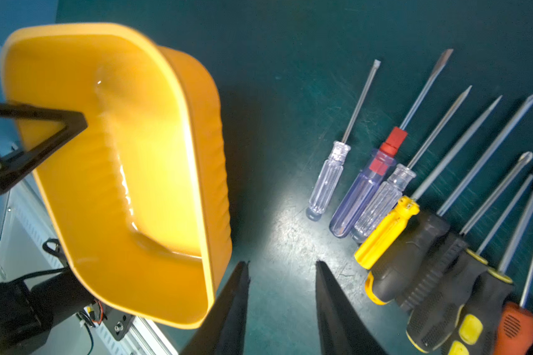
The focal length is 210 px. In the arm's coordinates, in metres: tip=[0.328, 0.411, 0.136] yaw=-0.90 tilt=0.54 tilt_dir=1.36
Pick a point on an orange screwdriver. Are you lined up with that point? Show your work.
Orange screwdriver: pixel (515, 337)
Where the gripper would land: (319, 213)
Offset right in the picture ≈ 0.142 m
Offset up in the picture ≈ -0.069 m
Picture right, in the arm's axes = (cos(yaw), sin(yaw)) = (cos(-0.90), sin(-0.90)) = (0.622, -0.783)
Picture up, in the arm's axes = (-sin(yaw), cos(yaw)) = (0.783, 0.622)
Move = offset right × picture right + offset up × picture up = 0.142 × (0.622, -0.783) + (-0.069) × (0.783, 0.622) = (0.034, -0.154) m
New position = tip + move = (0.328, 0.411) + (0.034, -0.154) = (0.362, 0.257) m
Length of the move = √(0.034² + (-0.154)²) = 0.158 m
Lined up (within 0.02 m)? 0.158 ≥ 0.02, so no
